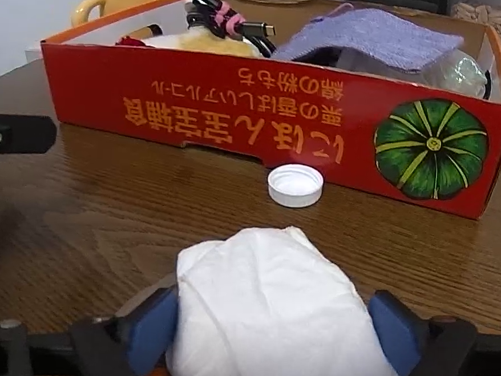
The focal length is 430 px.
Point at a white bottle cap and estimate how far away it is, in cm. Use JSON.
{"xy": [295, 186], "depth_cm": 22.8}
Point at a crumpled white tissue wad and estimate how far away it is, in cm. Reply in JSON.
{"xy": [262, 271], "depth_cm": 15.0}
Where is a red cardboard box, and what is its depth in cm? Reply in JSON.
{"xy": [274, 122], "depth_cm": 23.6}
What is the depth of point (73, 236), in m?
0.207
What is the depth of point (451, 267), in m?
0.190
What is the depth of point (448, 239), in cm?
20.6
